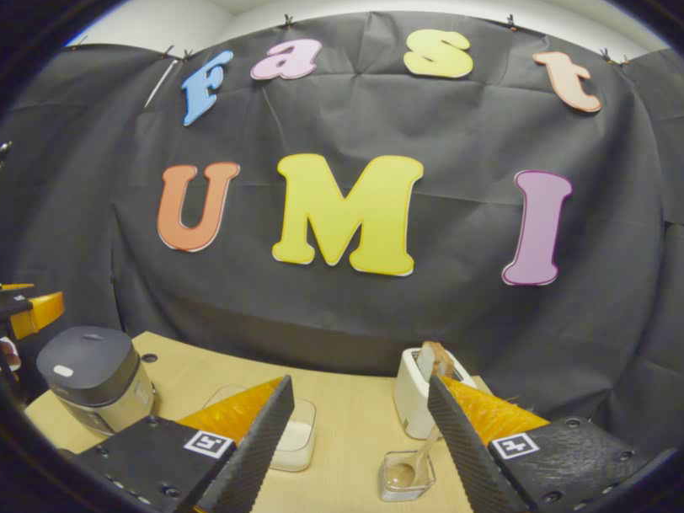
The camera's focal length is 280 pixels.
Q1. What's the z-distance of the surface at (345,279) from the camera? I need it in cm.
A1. 65.0 centimetres

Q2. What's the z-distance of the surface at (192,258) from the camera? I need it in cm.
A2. 76.4 centimetres

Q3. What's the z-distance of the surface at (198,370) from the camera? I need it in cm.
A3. 66.1 centimetres

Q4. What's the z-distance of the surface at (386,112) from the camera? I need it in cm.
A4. 61.6 centimetres

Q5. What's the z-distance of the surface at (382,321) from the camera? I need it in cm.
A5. 63.4 centimetres

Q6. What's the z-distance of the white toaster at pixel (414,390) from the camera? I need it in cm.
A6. 44.8 centimetres

